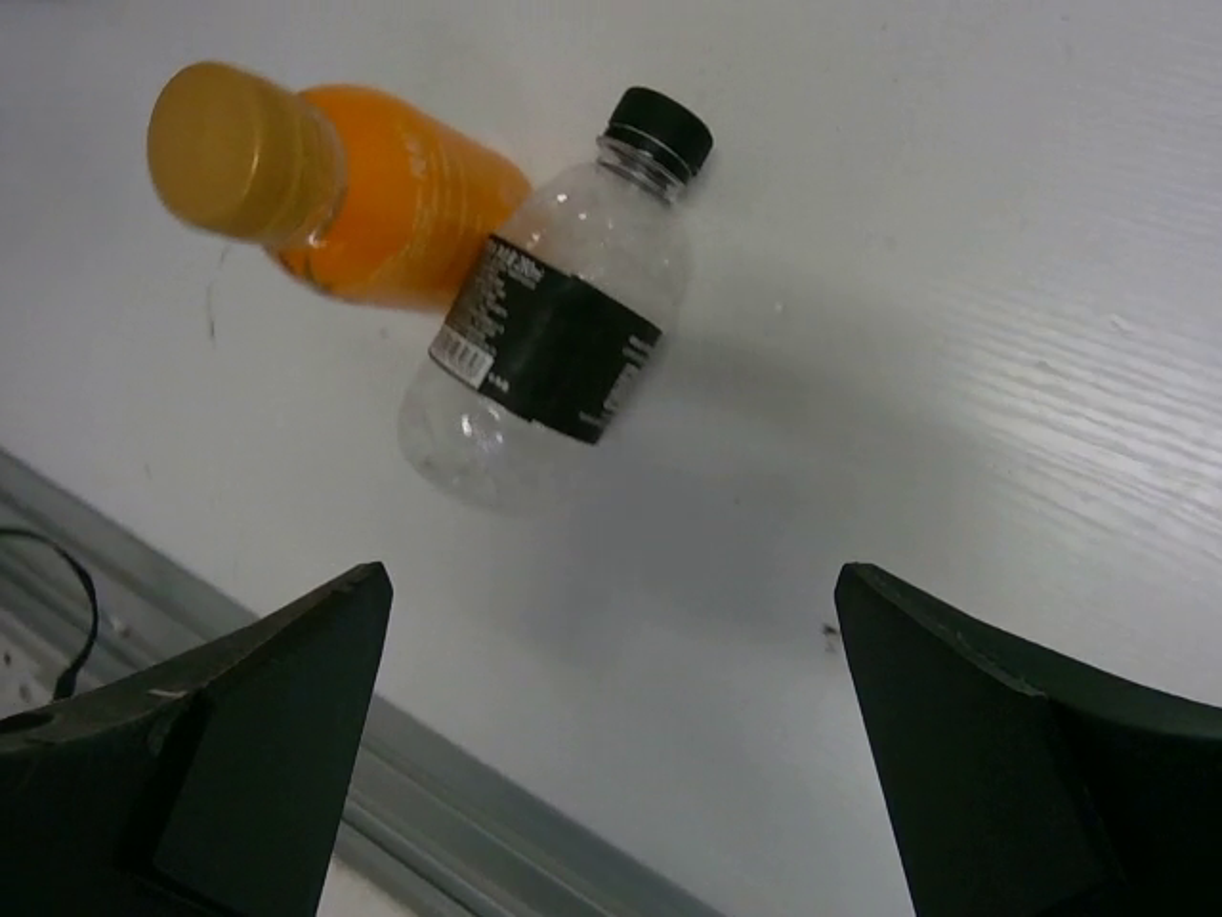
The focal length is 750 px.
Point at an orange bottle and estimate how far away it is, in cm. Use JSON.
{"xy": [367, 195], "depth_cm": 19.9}
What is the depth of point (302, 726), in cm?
10.9
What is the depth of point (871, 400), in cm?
23.5
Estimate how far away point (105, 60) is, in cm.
34.6
